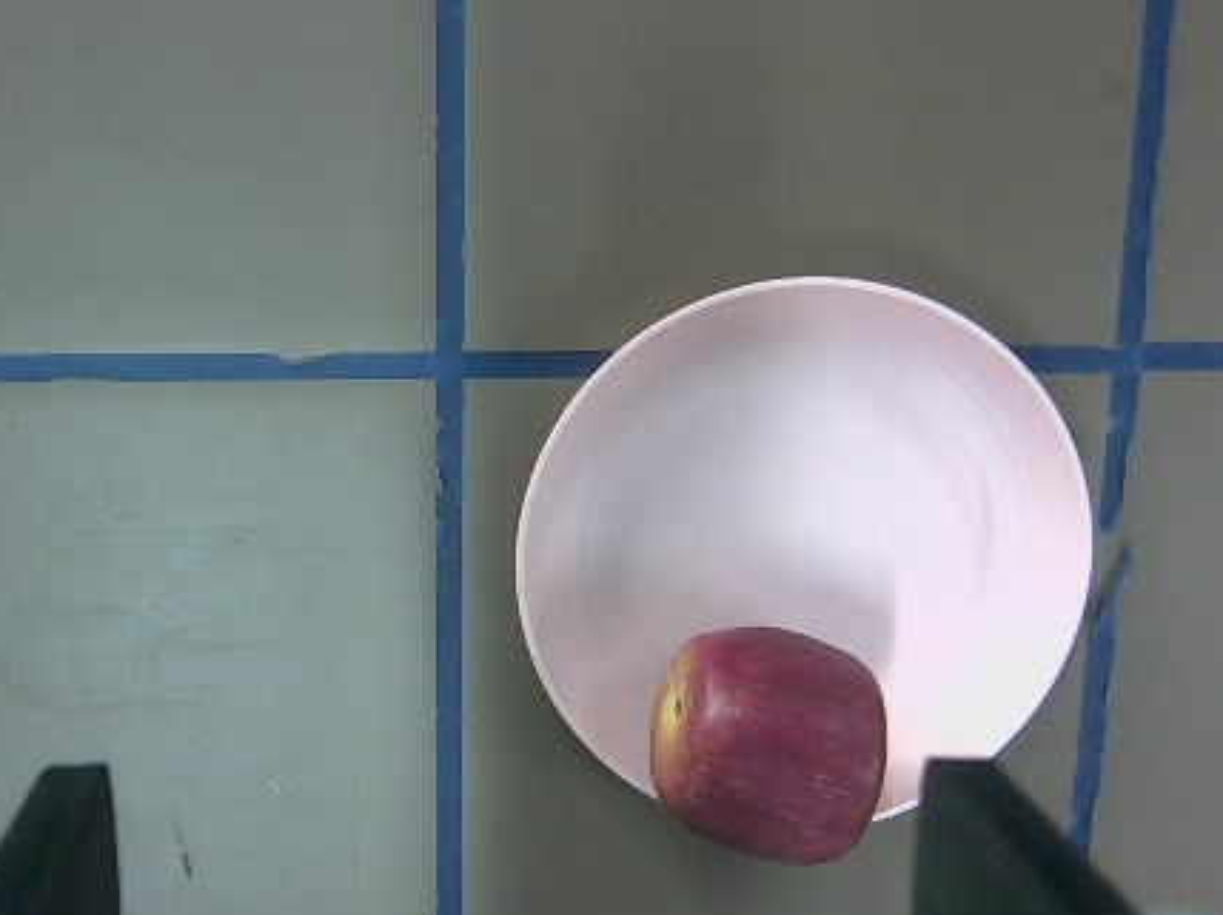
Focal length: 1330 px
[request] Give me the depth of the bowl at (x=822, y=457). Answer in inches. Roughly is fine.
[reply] 19 in.
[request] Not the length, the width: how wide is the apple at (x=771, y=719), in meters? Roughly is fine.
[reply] 0.08 m.
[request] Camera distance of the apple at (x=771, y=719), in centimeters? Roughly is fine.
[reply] 42 cm.
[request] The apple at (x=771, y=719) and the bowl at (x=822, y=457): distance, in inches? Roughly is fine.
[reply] 4 in.
